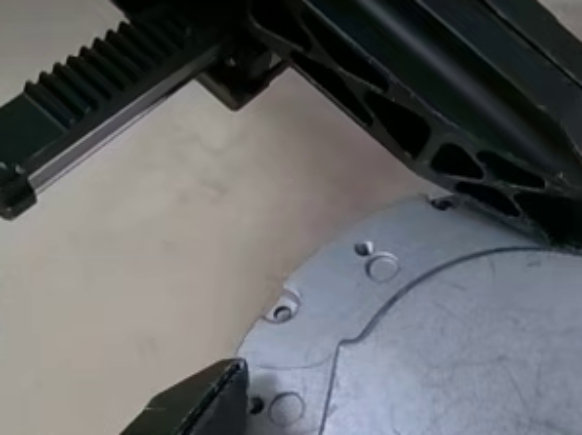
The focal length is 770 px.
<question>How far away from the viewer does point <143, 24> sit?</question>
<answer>12.3 cm</answer>
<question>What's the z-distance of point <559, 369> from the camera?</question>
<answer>9.5 cm</answer>
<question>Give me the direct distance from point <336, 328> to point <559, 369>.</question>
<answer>3.1 cm</answer>
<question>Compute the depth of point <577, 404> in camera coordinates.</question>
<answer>9.3 cm</answer>
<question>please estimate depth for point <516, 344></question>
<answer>9.8 cm</answer>
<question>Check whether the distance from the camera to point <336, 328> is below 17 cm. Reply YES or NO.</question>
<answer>YES</answer>
